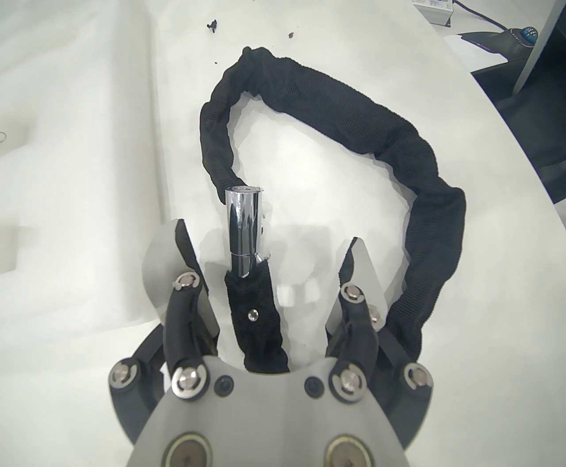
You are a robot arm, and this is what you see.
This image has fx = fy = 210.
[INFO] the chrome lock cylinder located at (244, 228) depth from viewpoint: 11.0cm
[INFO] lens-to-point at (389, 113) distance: 12.7cm
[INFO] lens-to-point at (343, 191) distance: 14.9cm
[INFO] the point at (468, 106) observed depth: 15.4cm
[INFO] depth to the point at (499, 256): 13.3cm
